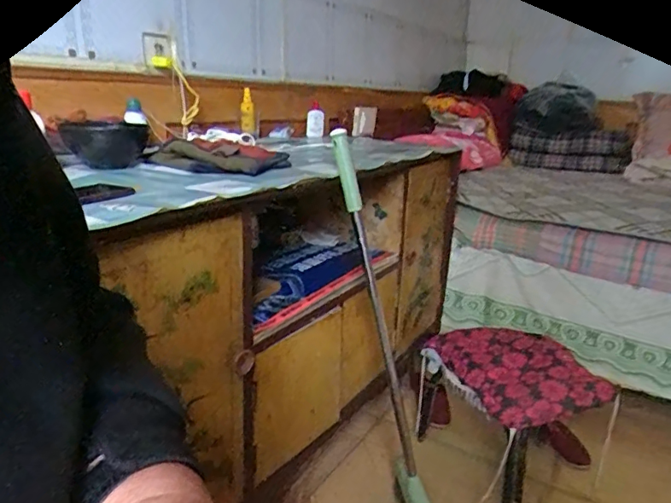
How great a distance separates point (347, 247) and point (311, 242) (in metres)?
0.13

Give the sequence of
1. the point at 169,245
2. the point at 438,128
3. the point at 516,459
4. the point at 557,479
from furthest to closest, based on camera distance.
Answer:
the point at 438,128 > the point at 557,479 > the point at 516,459 > the point at 169,245

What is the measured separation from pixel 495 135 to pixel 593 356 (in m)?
1.43

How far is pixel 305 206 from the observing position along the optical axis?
59.51 inches

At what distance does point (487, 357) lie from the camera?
126.0cm

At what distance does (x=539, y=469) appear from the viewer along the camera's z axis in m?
1.37

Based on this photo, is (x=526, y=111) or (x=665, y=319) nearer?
(x=665, y=319)

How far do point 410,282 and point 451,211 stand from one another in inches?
13.13

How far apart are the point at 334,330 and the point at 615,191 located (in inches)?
44.06

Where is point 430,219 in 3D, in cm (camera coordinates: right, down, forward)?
(30.6, -10.3, 164.8)

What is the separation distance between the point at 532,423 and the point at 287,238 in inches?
30.73

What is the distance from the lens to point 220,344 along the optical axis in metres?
0.85

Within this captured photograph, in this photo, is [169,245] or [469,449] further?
[469,449]

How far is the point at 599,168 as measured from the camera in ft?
6.74

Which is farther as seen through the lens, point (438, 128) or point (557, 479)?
point (438, 128)

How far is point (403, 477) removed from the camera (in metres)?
1.12

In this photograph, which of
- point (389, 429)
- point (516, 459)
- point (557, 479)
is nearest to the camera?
point (516, 459)

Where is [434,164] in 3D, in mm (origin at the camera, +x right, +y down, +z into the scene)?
(274, -241, 1426)

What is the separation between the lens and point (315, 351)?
3.759ft

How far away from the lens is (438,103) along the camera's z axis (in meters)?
2.32

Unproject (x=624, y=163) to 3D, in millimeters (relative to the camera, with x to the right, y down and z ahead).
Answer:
(1030, -315, 1827)

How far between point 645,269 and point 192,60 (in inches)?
51.37

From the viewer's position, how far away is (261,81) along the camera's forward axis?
157.3 centimetres
